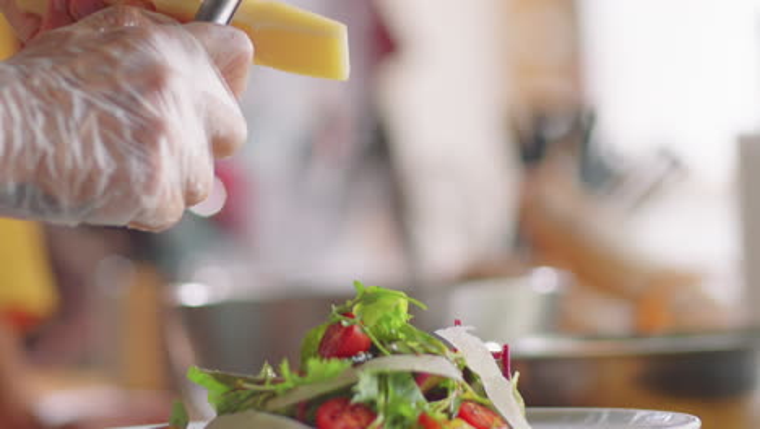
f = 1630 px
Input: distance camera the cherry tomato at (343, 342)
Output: 80cm
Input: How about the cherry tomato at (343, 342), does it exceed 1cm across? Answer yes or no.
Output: yes
